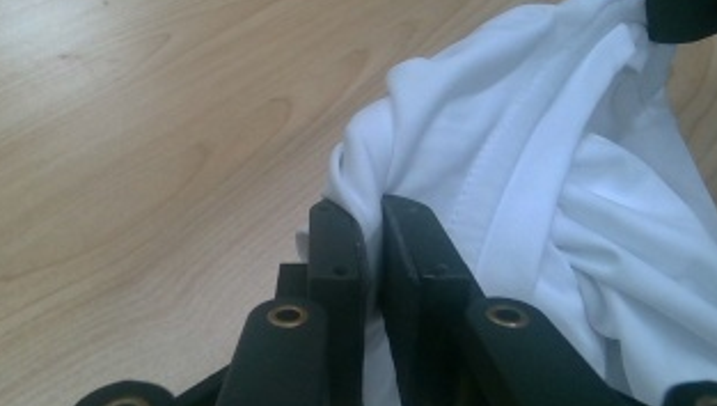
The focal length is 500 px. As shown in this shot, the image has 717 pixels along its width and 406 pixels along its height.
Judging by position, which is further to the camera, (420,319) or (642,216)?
(642,216)

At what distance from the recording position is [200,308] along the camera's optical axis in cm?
16.2

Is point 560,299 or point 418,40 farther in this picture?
point 418,40

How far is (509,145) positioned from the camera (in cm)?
11.1

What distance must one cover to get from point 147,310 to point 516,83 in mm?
130

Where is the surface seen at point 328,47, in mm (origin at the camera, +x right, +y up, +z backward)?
(-15, 74, -236)

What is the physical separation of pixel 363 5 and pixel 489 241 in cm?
18.8

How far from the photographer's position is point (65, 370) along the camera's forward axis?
0.145 metres

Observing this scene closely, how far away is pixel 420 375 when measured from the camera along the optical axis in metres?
0.073

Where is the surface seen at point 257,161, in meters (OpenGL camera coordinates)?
(-0.040, 0.016, -0.196)

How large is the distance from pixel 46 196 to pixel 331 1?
162mm

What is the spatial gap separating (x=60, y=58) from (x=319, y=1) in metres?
0.125

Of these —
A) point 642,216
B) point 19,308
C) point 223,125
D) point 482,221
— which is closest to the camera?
point 482,221

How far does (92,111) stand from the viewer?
194 mm

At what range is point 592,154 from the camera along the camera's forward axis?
0.133 metres

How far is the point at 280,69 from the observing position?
0.223 metres

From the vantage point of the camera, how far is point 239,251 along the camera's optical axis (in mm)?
175

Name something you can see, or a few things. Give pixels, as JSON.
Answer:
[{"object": "cloth", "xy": [550, 196]}]
